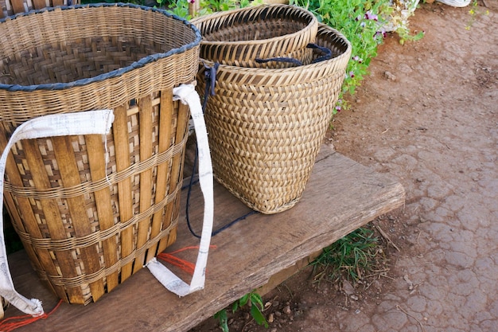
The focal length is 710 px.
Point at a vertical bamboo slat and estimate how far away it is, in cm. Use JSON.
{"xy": [146, 173], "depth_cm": 139.6}
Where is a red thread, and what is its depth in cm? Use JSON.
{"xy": [180, 260], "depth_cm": 161.5}
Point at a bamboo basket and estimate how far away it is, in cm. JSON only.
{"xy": [272, 125], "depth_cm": 157.6}
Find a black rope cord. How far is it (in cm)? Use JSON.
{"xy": [208, 92], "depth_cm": 151.0}
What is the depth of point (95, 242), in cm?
138.4
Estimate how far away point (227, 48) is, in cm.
156.1
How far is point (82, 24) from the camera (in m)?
1.506
